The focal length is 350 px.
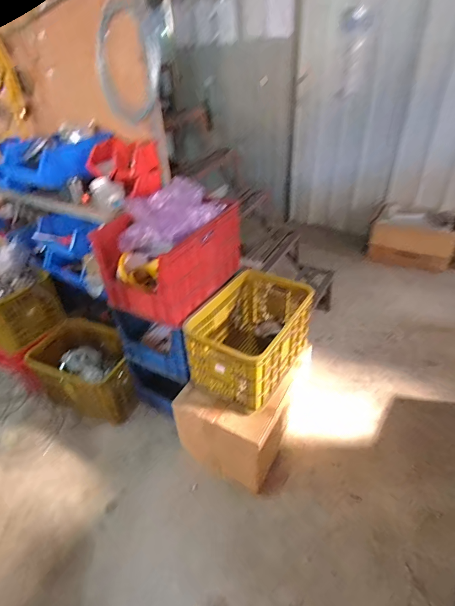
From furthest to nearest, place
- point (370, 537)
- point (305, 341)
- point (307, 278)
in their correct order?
point (307, 278), point (305, 341), point (370, 537)

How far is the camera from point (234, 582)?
123.0 cm

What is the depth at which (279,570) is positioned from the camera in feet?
4.14

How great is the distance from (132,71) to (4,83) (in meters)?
0.76

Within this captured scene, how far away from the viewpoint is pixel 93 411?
1.65 metres

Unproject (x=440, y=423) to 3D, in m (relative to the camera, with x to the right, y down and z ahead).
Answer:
(1.058, 0.601, 1.758)

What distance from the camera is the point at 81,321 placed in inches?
74.73

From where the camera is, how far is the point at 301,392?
1964mm

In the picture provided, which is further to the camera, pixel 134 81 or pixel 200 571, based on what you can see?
pixel 134 81

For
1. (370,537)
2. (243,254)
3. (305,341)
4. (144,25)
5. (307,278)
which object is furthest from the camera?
(307,278)

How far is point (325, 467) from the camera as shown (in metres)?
1.54

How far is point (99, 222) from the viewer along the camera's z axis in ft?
5.06

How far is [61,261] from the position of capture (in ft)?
5.70

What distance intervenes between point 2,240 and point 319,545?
2.01 m

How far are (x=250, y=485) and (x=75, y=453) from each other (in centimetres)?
79.6

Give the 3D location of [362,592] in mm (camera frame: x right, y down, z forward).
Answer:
(461, 990, 1214)

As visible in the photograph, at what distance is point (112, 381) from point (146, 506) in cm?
56.5

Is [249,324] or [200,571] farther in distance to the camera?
[249,324]

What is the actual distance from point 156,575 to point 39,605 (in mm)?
422

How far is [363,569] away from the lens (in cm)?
126.2

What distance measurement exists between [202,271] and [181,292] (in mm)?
183

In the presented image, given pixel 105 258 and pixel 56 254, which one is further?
pixel 56 254

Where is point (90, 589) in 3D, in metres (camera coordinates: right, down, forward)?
(-0.492, 1.032, 1.261)
